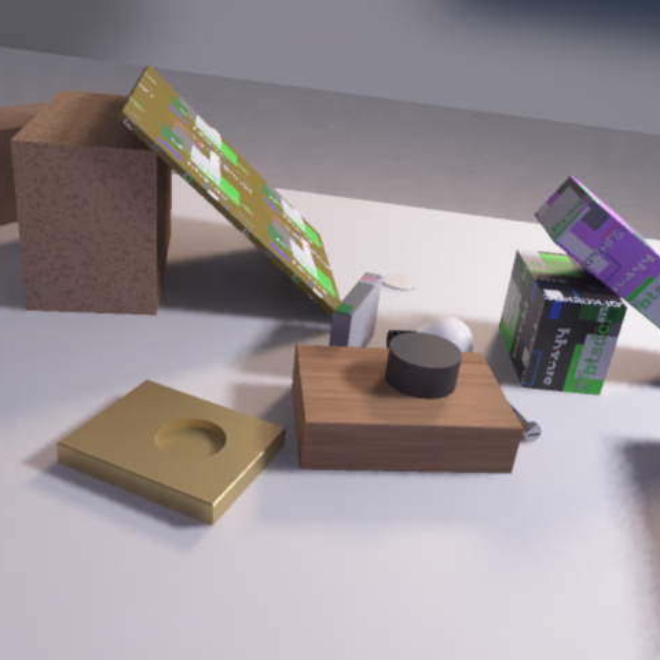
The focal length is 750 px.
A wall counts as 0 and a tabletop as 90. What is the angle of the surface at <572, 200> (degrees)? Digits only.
31
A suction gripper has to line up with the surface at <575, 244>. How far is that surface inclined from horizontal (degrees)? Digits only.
90
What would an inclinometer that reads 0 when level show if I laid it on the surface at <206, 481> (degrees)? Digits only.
0
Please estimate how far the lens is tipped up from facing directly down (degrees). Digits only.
63
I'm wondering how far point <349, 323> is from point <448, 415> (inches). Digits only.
3
